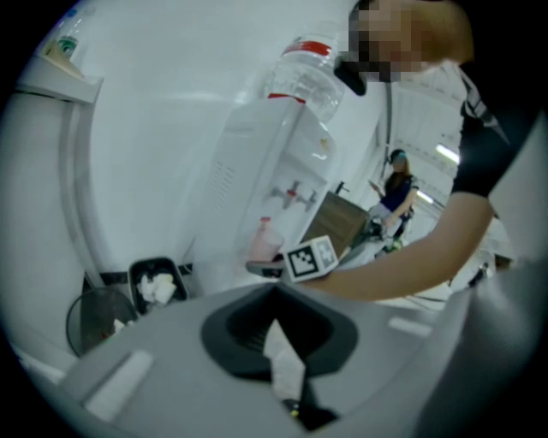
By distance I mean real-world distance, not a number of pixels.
From the spot at pixel (x=295, y=277) to the spot at pixel (x=208, y=213) it is 0.31 m.
Given the spot at pixel (x=250, y=152) and the spot at pixel (x=208, y=213), the farther one from the lens is the spot at pixel (x=208, y=213).
Looking through the camera, the spot at pixel (x=350, y=222) is about 0.97 m away.
The range from the camera to the spot at pixel (x=359, y=119) is 1.04 m.
In the comparison between the spot at pixel (x=165, y=239) and the spot at pixel (x=295, y=277), the closer to the camera is the spot at pixel (x=295, y=277).
The spot at pixel (x=359, y=119) lies at a distance from the spot at pixel (x=350, y=222) of about 1.15 m.
Looking through the camera, the spot at pixel (x=180, y=264) is about 0.54 m away.
